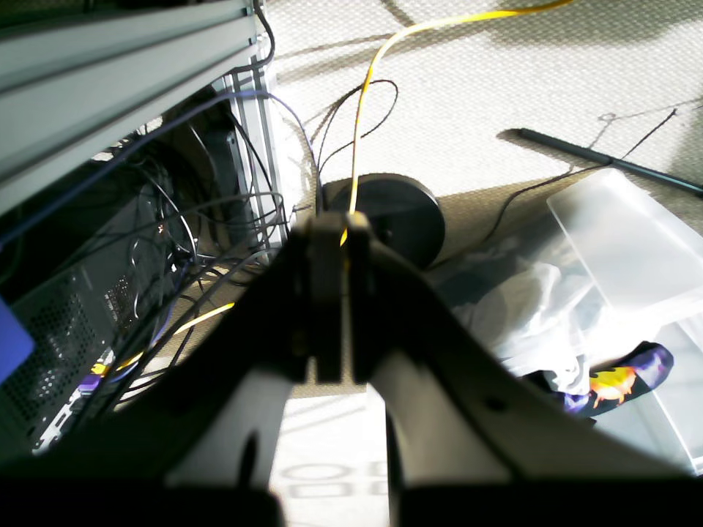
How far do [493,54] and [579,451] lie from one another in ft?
2.069

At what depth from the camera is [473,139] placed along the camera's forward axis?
2.107ft

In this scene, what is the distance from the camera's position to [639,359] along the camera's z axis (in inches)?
26.52

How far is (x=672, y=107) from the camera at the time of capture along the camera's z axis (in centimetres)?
60.3

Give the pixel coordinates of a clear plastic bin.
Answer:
[668,307]

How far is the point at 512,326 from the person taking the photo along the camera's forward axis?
1.964ft

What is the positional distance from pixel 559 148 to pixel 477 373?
2.229 ft

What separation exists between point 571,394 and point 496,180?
357 mm

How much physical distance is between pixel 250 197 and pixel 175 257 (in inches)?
7.07

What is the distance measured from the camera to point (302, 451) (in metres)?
1.247

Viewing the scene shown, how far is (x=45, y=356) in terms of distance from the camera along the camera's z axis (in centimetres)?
42.5

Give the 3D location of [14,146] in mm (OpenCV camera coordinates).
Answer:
(-147, -51, 169)

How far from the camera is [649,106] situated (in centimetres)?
60.4

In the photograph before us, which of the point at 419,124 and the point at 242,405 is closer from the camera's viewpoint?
the point at 242,405

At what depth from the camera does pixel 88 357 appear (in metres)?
0.495

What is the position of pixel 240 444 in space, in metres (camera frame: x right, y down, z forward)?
(-0.018, 0.030, 0.066)

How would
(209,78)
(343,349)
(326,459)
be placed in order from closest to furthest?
(343,349), (209,78), (326,459)

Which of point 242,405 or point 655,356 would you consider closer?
point 242,405
